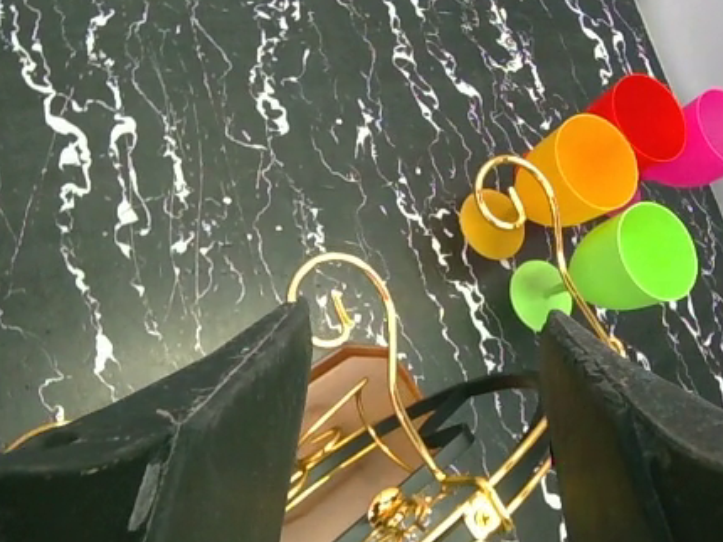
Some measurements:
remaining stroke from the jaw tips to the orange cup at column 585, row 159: 32.6 cm
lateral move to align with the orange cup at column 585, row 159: Right by 13.0 cm
